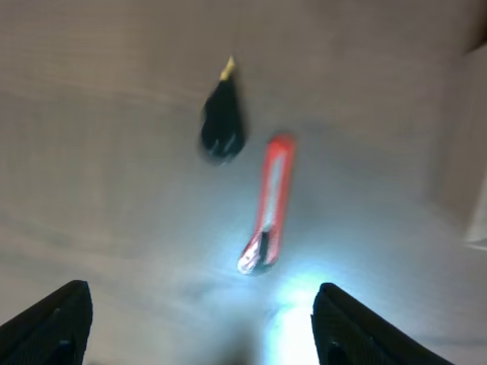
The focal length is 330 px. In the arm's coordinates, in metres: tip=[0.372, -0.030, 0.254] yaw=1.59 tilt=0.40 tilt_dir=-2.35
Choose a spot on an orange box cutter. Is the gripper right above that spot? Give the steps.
Orange box cutter: pixel (260, 254)
Spot straight below the gripper: (271, 176)
Offset right in the image ≈ -0.008 m
Offset up in the image ≈ -0.087 m
Image right, in the arm's axes = (cos(yaw), sin(yaw)) = (cos(1.59), sin(1.59)) = (-0.019, 1.000)
Image up, in the arm's axes = (-sin(yaw), cos(yaw)) = (-1.000, -0.019)
Move = offset right × image right + offset up × image up = -0.008 × (-0.019, 1.000) + (-0.087) × (-1.000, -0.019) = (0.087, -0.006) m
Goal = tip + move = (0.372, -0.030) + (0.087, -0.006) = (0.459, -0.036) m
Length of the move = √(0.087² + (-0.006)²) = 0.087 m
Lined up (within 0.02 m)? 0.087 ≥ 0.02, so no
